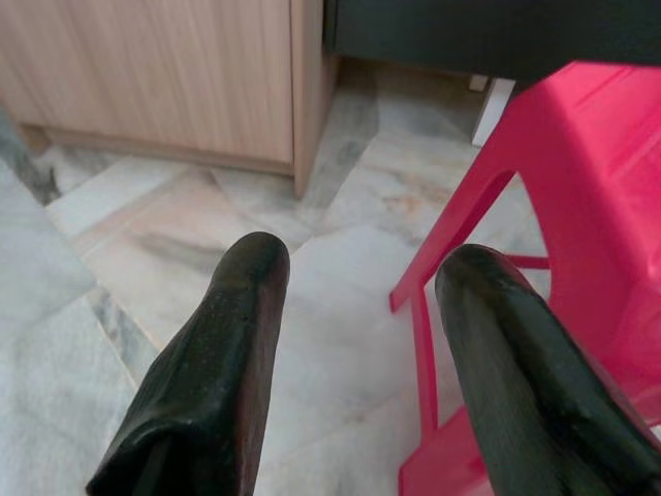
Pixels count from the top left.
Prompt: Which is nearer in depth, pixel [534, 123] or pixel [98, 89]?
Response: Pixel [534, 123]

Prompt: Measure how far pixel [507, 222] and pixel [534, 123] are from each other. Measure in centimetres.
Response: 55.5 centimeters

Prompt: Say the depth of pixel [343, 202]. Measure in centimetres.
Response: 86.5 centimeters

Prompt: For this image, is pixel [609, 132] less than 70 centimeters away from the camera?
Response: Yes

Prompt: Which is nearest the camera out of pixel [185, 29] and pixel [507, 222]?
Response: Pixel [185, 29]

Prompt: Pixel [113, 338] is how far from the camera, in centimetres?
Response: 65.9 centimeters

